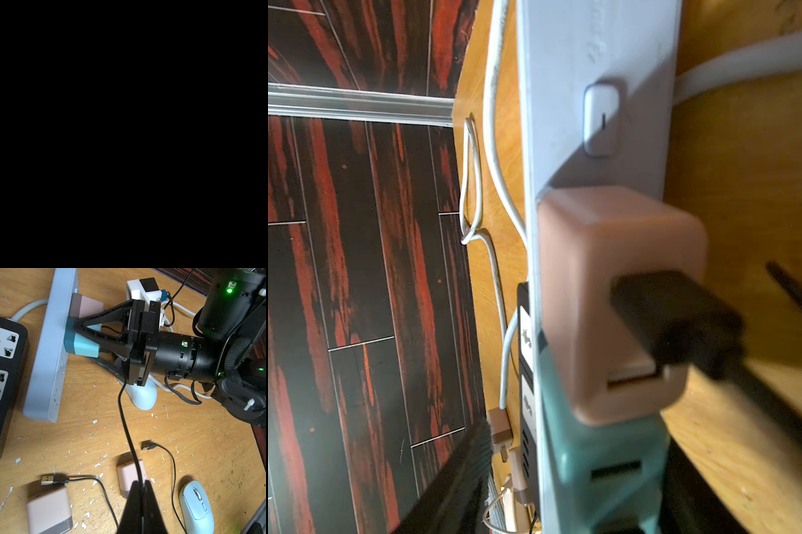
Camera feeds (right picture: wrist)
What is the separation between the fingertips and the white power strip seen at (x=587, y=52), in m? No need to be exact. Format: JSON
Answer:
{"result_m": 0.10}
